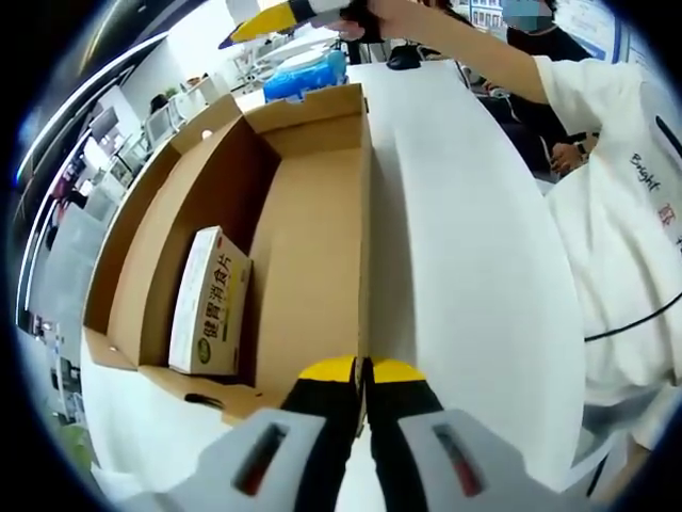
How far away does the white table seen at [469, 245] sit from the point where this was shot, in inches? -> 7.4 inches
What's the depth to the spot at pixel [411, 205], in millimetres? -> 219 millimetres
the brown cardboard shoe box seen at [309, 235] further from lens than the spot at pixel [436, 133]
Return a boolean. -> false
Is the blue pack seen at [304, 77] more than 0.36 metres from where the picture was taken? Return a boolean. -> false
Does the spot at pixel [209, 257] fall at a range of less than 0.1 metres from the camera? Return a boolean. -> false
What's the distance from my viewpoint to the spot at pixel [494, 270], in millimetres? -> 174 millimetres
